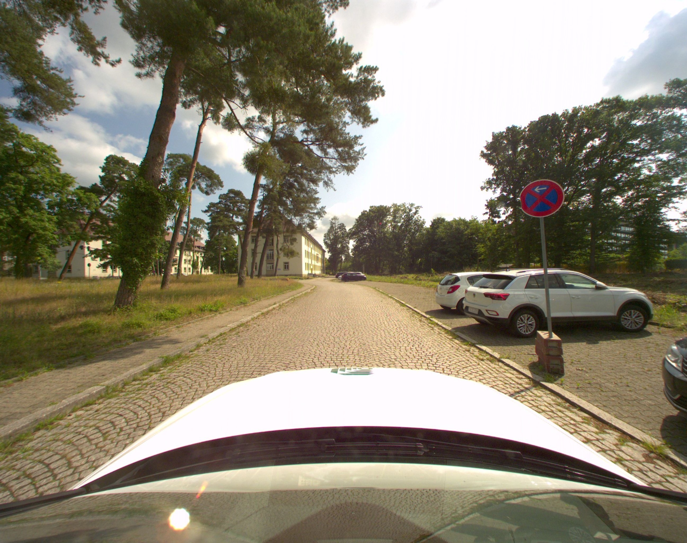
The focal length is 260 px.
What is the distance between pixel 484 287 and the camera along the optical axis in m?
6.50

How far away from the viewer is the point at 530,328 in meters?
5.89

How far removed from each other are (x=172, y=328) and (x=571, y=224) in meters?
55.1

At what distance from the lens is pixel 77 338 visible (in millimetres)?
5515

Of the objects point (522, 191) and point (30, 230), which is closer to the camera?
point (522, 191)

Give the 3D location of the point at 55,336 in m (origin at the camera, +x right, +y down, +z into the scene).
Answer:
(-5.86, 1.31, 5.14)

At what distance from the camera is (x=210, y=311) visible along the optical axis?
9530 millimetres

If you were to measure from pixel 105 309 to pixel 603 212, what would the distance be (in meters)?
60.9

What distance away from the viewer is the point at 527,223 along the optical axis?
46.4 meters

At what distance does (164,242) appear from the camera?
8492 millimetres

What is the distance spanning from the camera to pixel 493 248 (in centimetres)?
5433

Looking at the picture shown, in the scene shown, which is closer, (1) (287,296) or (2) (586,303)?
(2) (586,303)

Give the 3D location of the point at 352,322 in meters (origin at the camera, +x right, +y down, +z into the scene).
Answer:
(0.13, 1.60, 7.99)

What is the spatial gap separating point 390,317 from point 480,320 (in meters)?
3.13

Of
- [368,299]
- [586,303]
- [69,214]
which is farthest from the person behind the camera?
[69,214]

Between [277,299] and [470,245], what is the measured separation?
225 feet

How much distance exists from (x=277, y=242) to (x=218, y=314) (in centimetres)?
5112

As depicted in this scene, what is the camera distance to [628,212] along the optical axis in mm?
35341

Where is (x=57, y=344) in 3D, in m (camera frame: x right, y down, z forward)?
(-5.69, 1.43, 5.03)

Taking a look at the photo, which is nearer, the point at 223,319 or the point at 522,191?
the point at 522,191

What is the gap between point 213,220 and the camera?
53724 millimetres

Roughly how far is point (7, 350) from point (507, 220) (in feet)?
226

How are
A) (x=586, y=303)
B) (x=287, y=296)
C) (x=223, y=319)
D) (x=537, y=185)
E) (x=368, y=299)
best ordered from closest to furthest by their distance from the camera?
(x=537, y=185) < (x=586, y=303) < (x=223, y=319) < (x=368, y=299) < (x=287, y=296)
